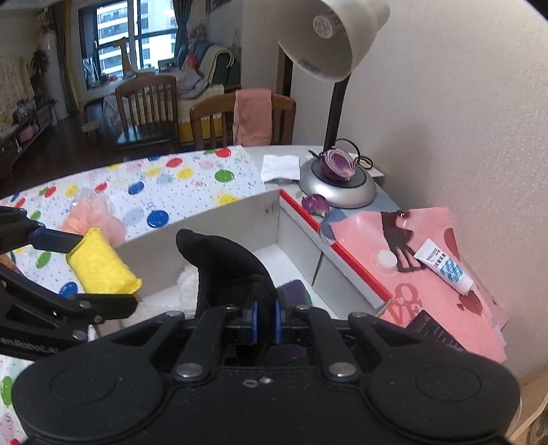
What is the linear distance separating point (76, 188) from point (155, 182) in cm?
22.9

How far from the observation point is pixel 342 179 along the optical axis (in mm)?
486

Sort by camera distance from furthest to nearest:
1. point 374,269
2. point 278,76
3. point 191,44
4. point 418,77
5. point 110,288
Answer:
1. point 191,44
2. point 278,76
3. point 418,77
4. point 374,269
5. point 110,288

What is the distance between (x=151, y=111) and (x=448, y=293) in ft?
6.302

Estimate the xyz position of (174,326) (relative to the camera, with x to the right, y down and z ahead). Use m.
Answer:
(-0.036, 0.038, 0.085)

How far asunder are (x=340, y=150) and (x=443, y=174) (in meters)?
0.220

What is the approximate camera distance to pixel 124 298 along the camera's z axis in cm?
14.0

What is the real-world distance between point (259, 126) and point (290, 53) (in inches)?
28.86

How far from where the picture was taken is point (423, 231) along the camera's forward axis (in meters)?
0.415

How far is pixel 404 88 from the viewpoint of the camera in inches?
18.49

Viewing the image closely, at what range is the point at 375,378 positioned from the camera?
2.09 inches

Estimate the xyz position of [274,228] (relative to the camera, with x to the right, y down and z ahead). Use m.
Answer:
(0.000, 0.009, 0.388)

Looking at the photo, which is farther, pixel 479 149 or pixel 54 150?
pixel 54 150

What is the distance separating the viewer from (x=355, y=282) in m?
0.262

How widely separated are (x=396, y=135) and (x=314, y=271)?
41.1cm

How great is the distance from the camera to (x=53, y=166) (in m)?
1.976

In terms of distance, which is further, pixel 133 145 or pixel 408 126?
pixel 133 145

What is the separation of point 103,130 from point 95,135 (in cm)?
15.4

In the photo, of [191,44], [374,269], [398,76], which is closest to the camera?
[374,269]

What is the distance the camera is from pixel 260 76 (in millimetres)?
1826

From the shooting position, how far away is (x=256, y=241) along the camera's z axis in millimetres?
385

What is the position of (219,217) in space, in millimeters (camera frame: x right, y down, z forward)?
(-68, -6, 320)

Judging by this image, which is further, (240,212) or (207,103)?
(207,103)
